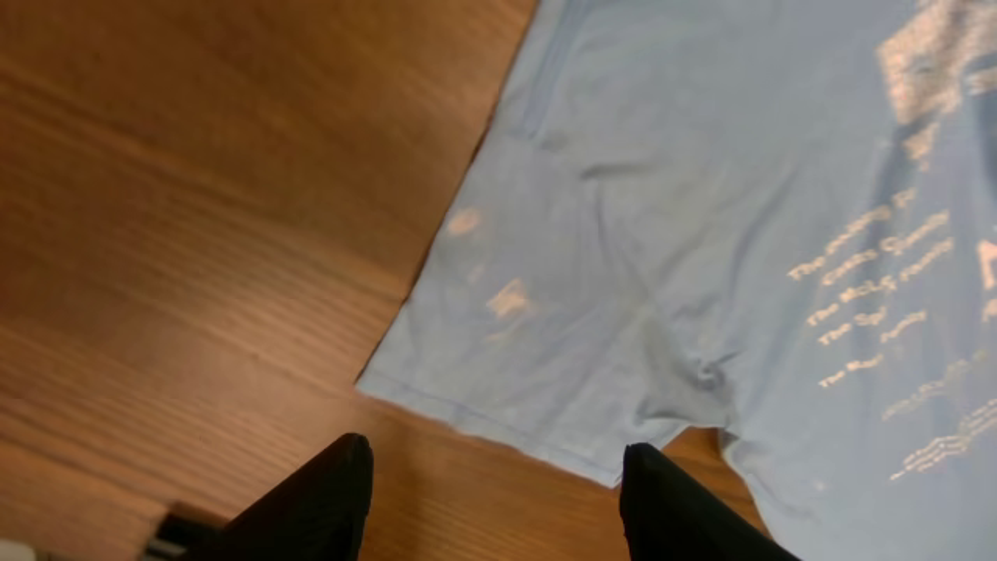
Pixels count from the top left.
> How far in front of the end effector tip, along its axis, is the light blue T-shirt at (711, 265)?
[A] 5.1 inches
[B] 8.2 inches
[B]
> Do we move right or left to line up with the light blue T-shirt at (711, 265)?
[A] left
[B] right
[B]
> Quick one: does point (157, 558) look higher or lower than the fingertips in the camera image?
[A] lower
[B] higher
[A]
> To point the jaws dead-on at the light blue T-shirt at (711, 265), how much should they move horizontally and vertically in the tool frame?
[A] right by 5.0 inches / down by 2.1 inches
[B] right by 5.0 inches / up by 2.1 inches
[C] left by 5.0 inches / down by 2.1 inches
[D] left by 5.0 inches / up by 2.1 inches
[A]
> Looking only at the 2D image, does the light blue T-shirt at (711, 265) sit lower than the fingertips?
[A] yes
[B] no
[B]
